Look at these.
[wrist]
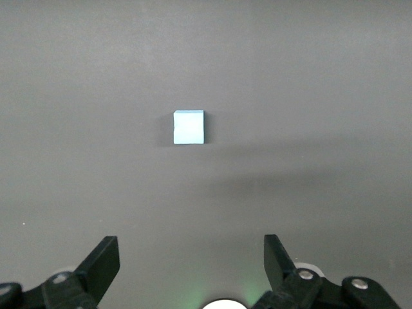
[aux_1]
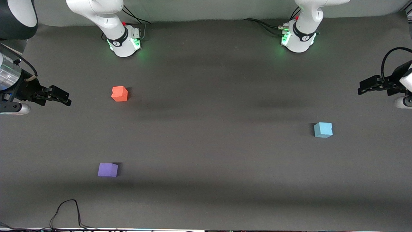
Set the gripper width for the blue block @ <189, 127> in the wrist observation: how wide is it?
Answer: about 6.1 cm
